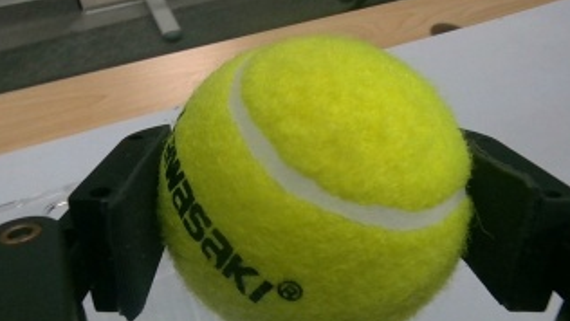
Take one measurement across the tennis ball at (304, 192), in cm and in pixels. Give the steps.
Real size ≈ 6.6 cm
Endpoints: (161, 192), (464, 192)
Size in pixels = 464 − 161 = 303 px
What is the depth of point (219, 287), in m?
0.081
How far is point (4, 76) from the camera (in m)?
1.269
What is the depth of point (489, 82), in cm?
39.2
